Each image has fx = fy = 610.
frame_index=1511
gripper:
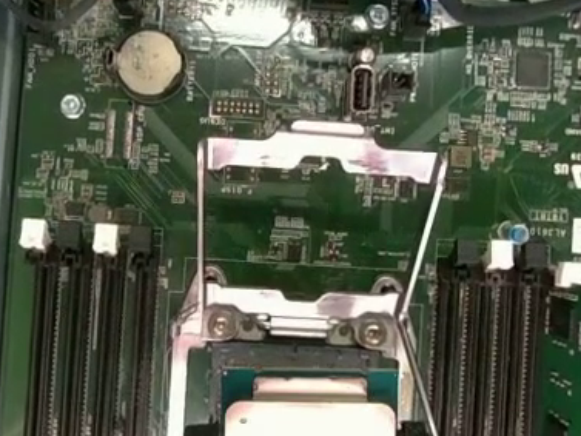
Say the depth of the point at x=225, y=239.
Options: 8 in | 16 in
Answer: 8 in
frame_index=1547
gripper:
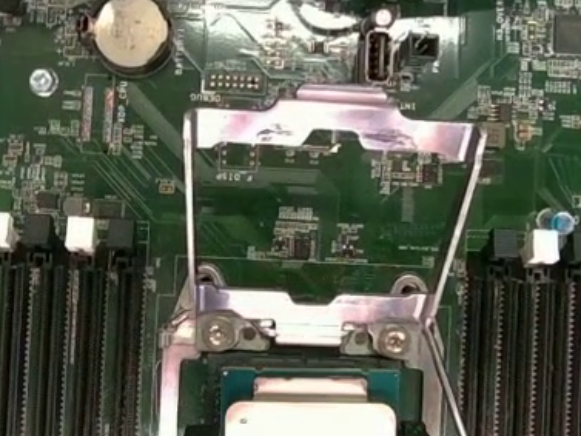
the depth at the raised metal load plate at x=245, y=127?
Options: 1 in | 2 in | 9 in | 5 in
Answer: 5 in
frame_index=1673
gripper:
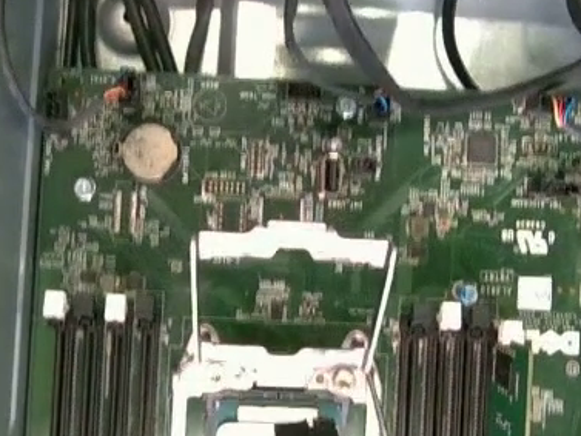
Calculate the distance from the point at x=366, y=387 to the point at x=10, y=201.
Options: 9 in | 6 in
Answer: 6 in
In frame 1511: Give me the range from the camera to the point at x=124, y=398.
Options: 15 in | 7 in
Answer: 7 in
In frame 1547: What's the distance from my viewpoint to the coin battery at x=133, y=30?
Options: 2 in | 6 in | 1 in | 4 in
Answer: 6 in
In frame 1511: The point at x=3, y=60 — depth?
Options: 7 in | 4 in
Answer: 7 in
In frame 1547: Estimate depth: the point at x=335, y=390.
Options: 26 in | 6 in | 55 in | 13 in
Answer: 6 in
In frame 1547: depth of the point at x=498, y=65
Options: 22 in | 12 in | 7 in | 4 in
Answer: 7 in
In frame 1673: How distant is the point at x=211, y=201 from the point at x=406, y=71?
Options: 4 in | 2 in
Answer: 4 in
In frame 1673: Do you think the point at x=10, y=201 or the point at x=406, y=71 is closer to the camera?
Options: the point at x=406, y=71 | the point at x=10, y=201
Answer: the point at x=10, y=201
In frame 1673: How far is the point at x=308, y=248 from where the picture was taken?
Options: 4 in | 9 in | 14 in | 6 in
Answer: 9 in
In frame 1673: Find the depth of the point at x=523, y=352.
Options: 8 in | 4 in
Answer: 8 in
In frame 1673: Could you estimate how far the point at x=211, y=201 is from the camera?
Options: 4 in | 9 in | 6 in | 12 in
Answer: 9 in
